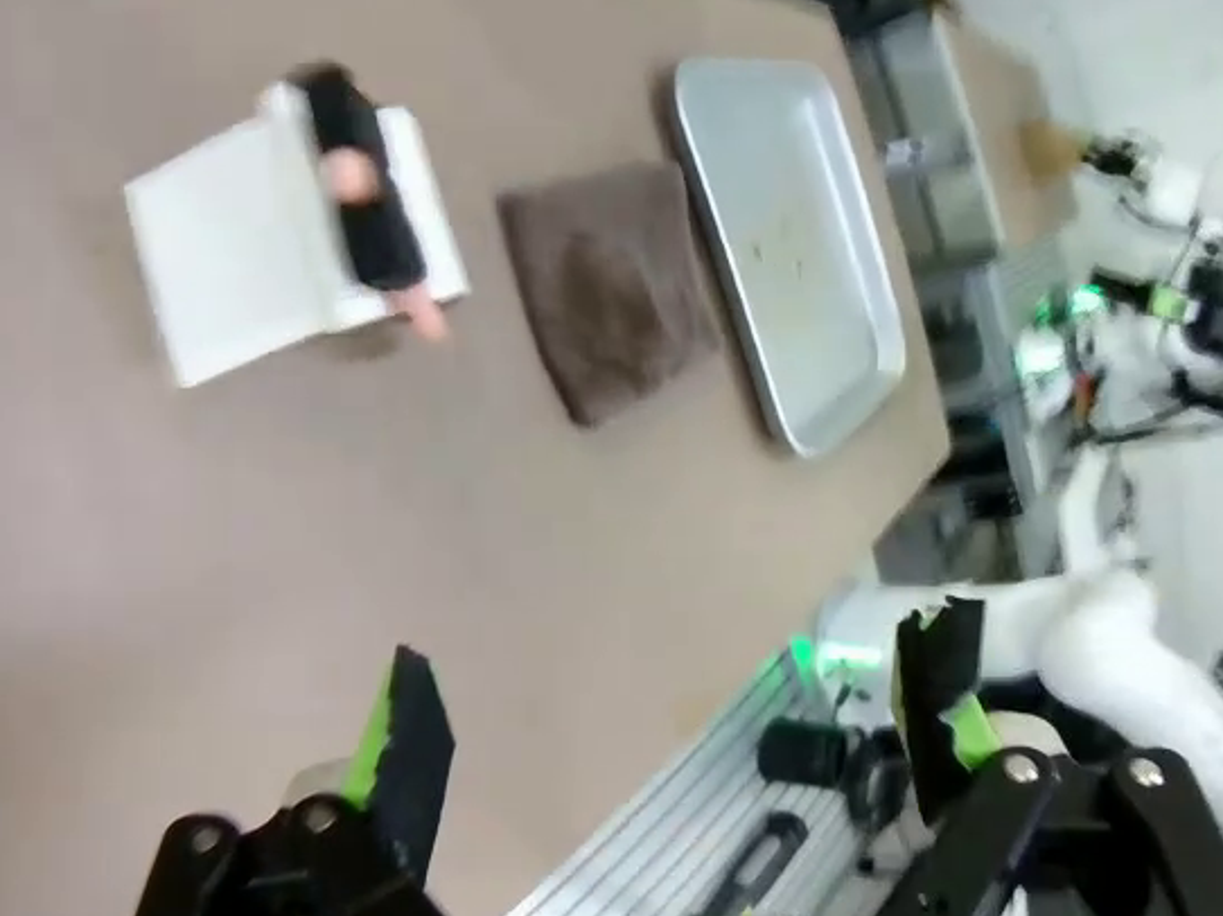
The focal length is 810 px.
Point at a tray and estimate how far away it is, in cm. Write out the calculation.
Pixel: (772, 170)
Endpoints: (742, 61), (850, 431)
Size in the image = sqrt((850 - 742)^2 + (431 - 61)^2) = 385 px
Physical size ≈ 37.2 cm
Distance from the camera = focal length * physical size / size in the image = 810 * 37.2 / 385 = 78.3 cm
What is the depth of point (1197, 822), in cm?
8.0
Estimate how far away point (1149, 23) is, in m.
2.962
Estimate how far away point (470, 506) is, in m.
0.456
